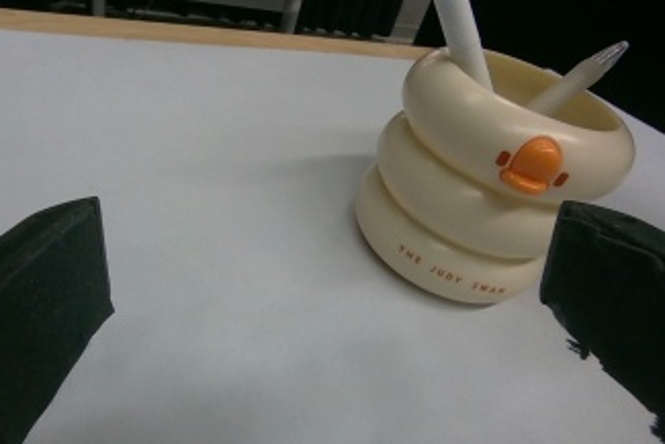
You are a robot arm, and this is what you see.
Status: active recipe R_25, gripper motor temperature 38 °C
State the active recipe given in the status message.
R_25

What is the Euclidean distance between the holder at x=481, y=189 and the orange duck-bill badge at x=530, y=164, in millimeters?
Best guess: 23 millimetres.

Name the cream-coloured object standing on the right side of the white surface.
A duck-faced pen holder

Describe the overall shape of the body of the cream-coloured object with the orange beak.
Three stacked, rounded rings

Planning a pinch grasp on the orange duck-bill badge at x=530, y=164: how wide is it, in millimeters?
I'd say 17 millimetres.

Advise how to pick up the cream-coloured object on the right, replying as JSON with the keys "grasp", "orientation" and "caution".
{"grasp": "close gently on opposite sides of the body", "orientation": "keep upright", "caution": "avoid tipping it, as the items inside could fall out"}

